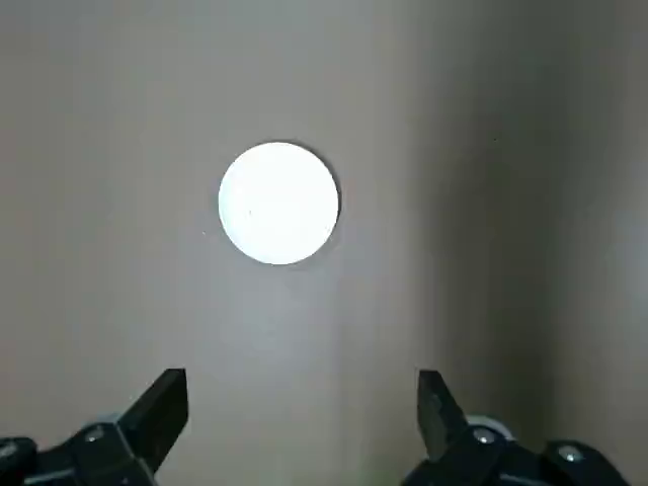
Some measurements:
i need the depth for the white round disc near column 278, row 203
606 mm
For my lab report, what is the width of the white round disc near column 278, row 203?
185 mm
